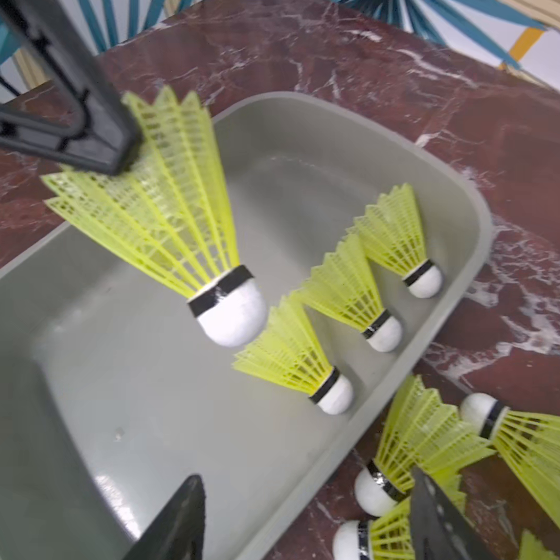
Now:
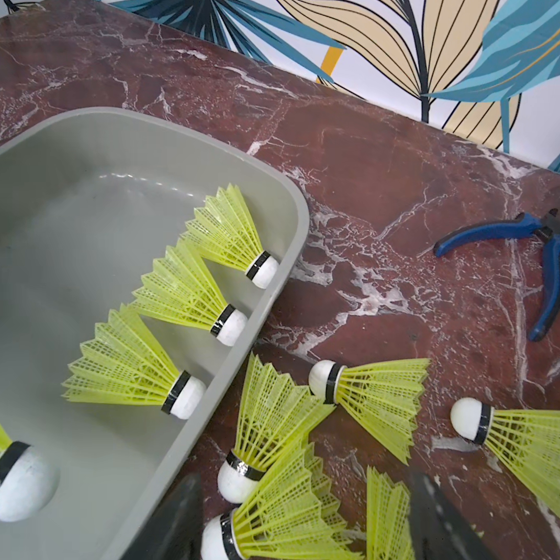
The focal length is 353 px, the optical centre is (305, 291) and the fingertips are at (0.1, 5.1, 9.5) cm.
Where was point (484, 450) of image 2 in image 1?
out of view
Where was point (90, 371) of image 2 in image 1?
[260, 349]
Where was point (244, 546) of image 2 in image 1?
out of view
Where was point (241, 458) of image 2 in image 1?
[383, 472]
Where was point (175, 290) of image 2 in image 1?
[339, 286]
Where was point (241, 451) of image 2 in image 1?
[384, 466]
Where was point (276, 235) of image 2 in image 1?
[439, 242]
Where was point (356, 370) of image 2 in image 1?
[524, 417]
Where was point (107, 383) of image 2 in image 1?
[271, 363]
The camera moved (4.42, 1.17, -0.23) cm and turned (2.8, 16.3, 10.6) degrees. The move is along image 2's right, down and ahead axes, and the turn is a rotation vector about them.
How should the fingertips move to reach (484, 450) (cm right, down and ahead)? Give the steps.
Match in image 1: out of view, so can't triangulate
Depth by eye ≈ 24.9 cm
Right of the camera ≈ 12.7 cm
Down from the camera ≈ 10.5 cm
From the fingertips = (right, down, depth) − fingertips = (12.7, 10.5, 24.9) − (0.1, 5.1, 9.5) = (12.6, 5.4, 15.4) cm
Between the fingers? no
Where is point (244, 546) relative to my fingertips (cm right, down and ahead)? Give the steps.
Match in image 1: out of view, so can't triangulate
Depth by eye ≈ 18.8 cm
Right of the camera ≈ -3.2 cm
Down from the camera ≈ 12.7 cm
From the fingertips = (right, down, depth) − fingertips = (-3.2, 12.7, 18.8) − (0.1, 5.1, 9.5) = (-3.3, 7.6, 9.3) cm
Between the fingers? no
